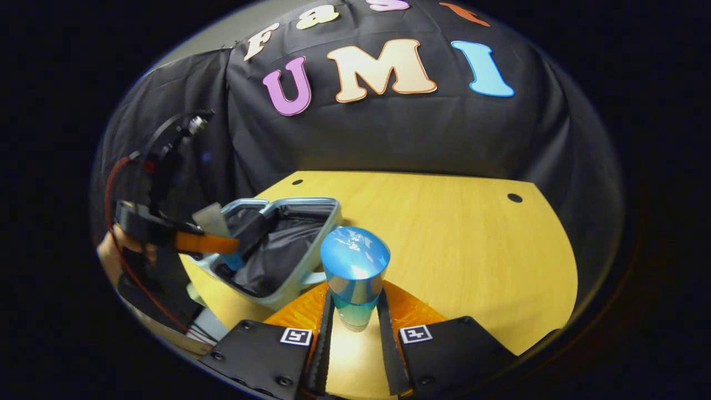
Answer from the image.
Question: Which sits closer to the camera, the suitcase at 299,273 or the round blue cap at 354,266, in this frame?
Answer: The round blue cap.

